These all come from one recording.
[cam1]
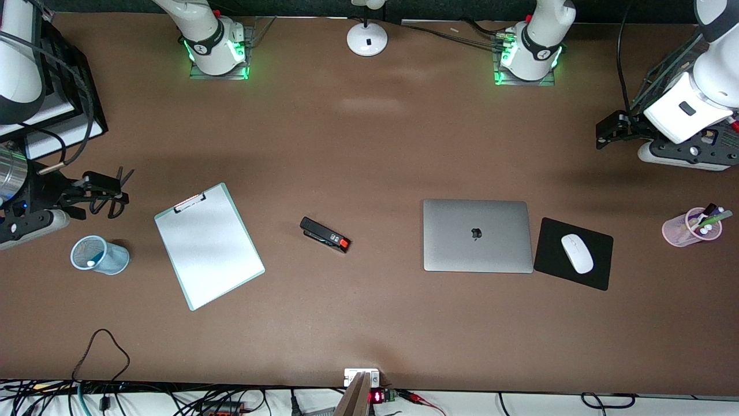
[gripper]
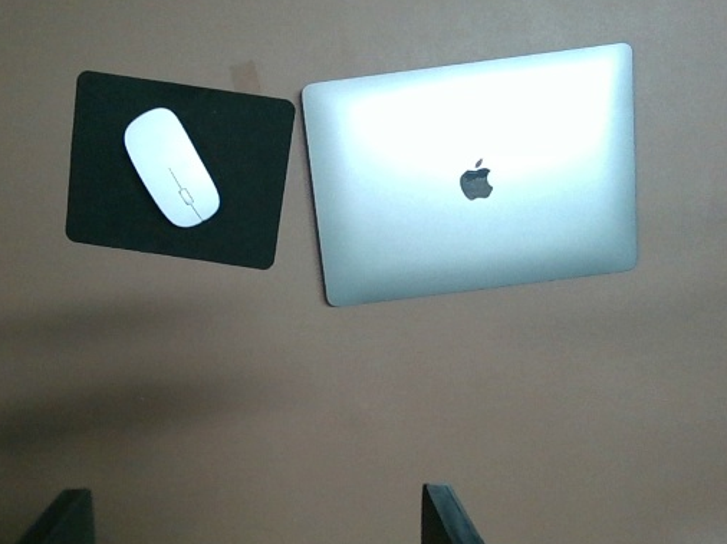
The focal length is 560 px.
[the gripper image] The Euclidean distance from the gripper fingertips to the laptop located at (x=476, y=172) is 43.5 centimetres.
